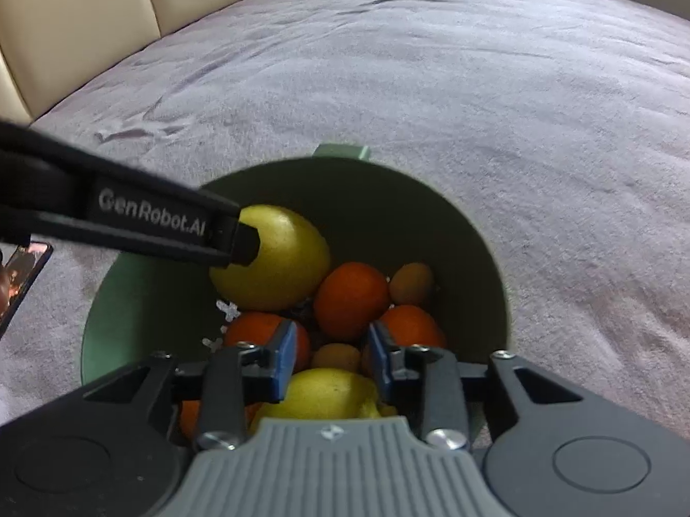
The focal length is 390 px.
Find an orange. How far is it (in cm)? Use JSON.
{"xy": [352, 296], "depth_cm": 20.2}
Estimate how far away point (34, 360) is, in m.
0.236
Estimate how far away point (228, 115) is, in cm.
45.6
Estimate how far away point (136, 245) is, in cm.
8.2
